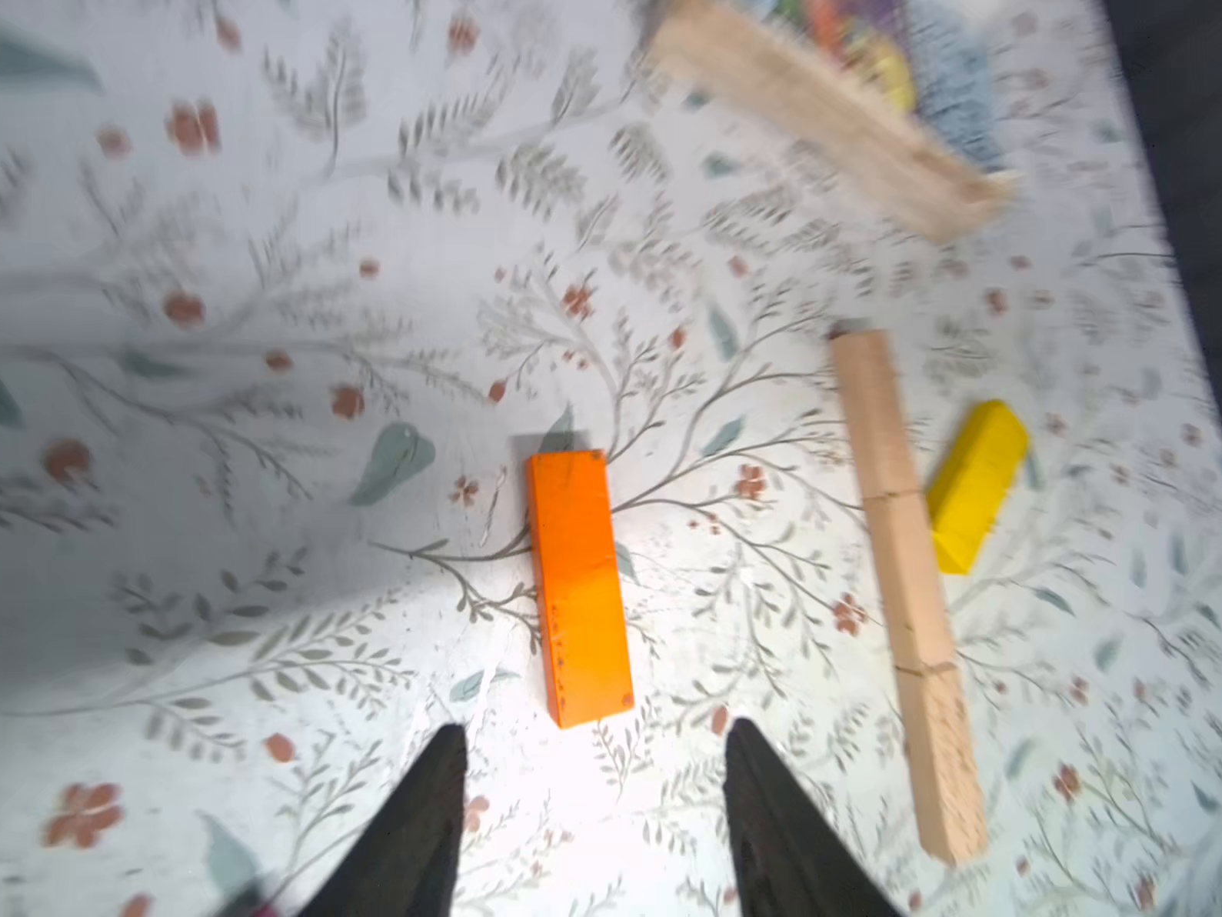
The tan block at (933, 710) width? 2.9 centimetres
